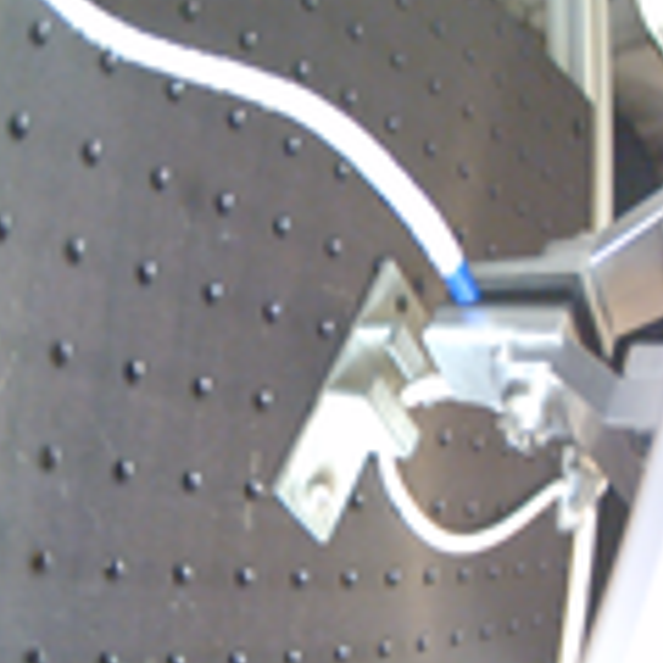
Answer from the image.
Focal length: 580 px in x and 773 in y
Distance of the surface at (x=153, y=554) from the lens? 18 centimetres
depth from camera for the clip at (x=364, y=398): 21 centimetres
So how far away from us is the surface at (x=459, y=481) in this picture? 28 centimetres
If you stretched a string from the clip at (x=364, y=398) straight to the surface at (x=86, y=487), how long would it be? 10 centimetres
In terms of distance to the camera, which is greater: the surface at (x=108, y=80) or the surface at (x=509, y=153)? the surface at (x=509, y=153)
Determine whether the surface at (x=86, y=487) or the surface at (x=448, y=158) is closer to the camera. the surface at (x=86, y=487)
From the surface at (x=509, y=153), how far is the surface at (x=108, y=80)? 21 centimetres
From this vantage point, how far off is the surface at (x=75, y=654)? 17 centimetres
